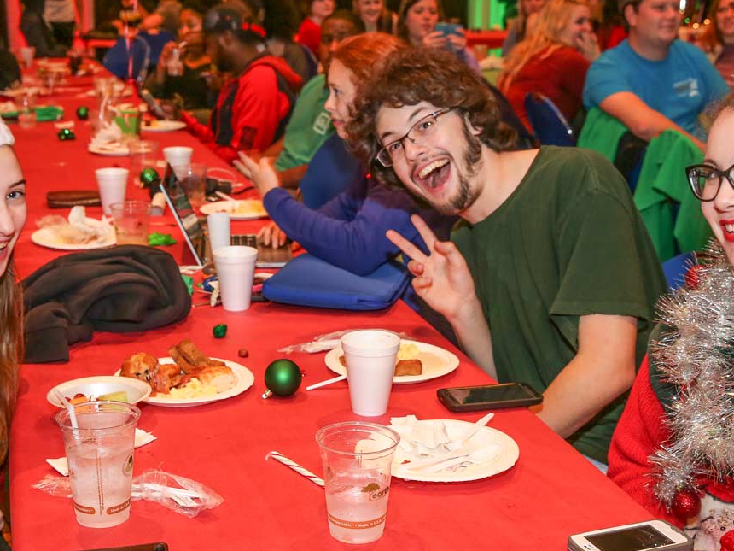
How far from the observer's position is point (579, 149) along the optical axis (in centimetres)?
224

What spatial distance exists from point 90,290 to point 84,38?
28.8ft

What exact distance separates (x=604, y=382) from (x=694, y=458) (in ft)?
1.19

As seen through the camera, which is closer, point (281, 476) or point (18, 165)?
point (281, 476)

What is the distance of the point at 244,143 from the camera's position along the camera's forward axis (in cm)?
484

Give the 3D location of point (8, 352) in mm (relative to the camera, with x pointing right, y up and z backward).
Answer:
(-641, -138, -1802)

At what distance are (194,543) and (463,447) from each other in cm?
45

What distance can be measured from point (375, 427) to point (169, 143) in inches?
140

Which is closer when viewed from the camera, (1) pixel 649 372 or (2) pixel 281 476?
(2) pixel 281 476

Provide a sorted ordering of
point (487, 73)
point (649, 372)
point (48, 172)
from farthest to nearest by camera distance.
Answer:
point (487, 73), point (48, 172), point (649, 372)

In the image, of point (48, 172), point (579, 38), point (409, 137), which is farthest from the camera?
point (579, 38)

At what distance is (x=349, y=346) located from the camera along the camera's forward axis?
163 centimetres

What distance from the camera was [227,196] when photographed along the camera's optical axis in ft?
11.7

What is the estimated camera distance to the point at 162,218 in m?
3.20

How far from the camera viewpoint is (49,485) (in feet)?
4.68

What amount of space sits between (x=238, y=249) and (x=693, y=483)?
1.08 meters

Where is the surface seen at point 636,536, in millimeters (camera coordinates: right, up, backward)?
(328, -318, -1257)

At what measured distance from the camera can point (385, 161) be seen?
2255 millimetres

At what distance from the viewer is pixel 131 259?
2.16m

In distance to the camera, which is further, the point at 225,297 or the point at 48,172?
the point at 48,172

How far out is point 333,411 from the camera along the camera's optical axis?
170cm

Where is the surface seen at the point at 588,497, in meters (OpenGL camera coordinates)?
(0.30, -0.30, -1.39)

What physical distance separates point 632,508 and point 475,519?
211 mm
